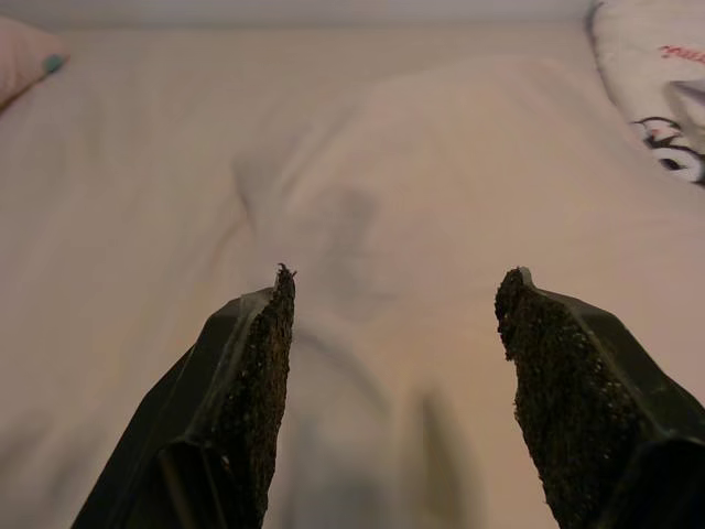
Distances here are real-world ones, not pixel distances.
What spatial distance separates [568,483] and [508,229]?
19.0 centimetres

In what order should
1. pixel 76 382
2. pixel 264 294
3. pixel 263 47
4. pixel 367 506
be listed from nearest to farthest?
pixel 264 294
pixel 367 506
pixel 76 382
pixel 263 47

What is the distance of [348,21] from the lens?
33.15 inches

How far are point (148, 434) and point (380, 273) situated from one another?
0.641 ft

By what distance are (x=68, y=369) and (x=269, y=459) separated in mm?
386

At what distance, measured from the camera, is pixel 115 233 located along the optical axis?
1.600 ft

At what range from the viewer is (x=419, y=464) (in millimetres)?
191

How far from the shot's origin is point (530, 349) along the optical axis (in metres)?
0.092

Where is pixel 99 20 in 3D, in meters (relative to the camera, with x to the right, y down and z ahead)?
(-0.485, -0.469, 0.871)

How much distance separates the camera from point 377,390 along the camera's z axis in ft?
0.710

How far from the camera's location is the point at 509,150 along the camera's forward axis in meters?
0.296

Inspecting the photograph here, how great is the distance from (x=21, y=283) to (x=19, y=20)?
0.729 m

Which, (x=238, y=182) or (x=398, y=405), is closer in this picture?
(x=398, y=405)

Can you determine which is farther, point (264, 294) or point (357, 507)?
point (357, 507)

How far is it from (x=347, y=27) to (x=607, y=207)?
734 millimetres

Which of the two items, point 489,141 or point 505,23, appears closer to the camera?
point 489,141

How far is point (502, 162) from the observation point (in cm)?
28.8

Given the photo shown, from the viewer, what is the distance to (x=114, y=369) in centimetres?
38.5

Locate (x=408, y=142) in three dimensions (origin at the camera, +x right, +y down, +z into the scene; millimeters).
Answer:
(40, -82, 310)

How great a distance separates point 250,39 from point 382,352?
2.595ft

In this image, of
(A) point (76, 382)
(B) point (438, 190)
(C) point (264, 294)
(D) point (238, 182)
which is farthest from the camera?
(D) point (238, 182)

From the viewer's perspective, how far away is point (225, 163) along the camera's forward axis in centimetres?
55.5

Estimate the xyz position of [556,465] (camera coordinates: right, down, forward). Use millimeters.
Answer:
(36, 35, 78)
